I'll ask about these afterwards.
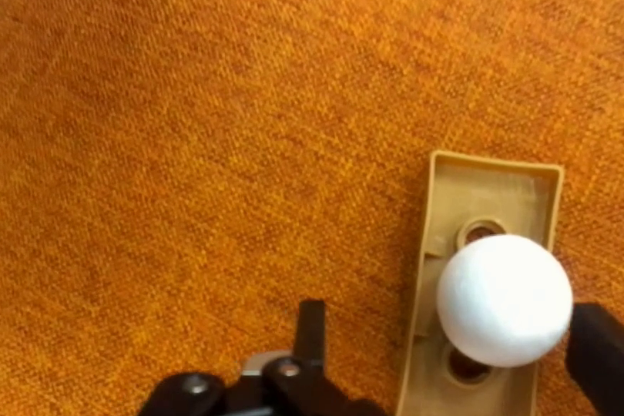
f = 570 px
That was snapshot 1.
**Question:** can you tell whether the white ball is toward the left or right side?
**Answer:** right

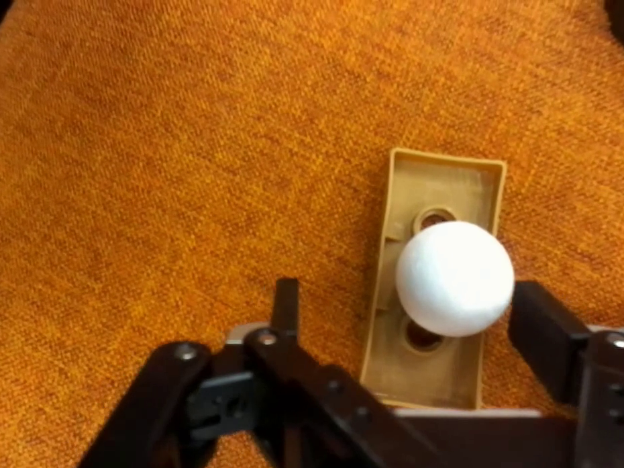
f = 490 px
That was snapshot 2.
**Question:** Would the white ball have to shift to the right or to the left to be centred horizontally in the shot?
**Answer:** left

